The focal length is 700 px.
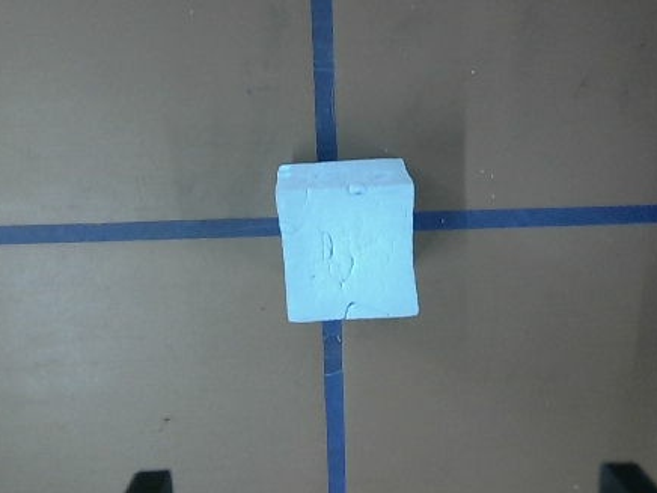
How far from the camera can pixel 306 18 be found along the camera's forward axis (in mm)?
319

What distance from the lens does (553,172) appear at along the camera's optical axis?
1.121 ft

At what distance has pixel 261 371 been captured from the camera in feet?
1.23

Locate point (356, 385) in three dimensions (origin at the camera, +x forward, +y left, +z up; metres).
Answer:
(0.377, -0.015, -0.074)

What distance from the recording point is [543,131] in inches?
13.20

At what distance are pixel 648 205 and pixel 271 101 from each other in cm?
19.3

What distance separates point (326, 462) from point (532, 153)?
0.20 m

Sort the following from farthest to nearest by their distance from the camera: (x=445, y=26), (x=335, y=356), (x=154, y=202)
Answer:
(x=335, y=356), (x=154, y=202), (x=445, y=26)

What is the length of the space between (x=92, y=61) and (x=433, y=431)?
25.9cm

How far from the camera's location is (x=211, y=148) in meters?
0.34

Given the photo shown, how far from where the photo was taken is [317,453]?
39.0cm

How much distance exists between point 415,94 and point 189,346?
0.568ft

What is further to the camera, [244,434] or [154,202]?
[244,434]

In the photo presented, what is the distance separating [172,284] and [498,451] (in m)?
0.20

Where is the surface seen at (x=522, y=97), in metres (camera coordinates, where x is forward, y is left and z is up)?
(0.330, -0.092, 0.071)

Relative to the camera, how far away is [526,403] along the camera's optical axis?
1.251 ft

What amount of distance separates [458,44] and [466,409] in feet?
0.63

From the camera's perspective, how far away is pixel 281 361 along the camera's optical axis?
373mm

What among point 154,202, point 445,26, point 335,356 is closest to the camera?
point 445,26

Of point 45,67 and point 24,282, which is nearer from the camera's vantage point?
point 45,67

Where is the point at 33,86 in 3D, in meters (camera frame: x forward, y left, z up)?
(0.327, 0.138, 0.075)

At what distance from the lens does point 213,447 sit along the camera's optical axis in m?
0.39
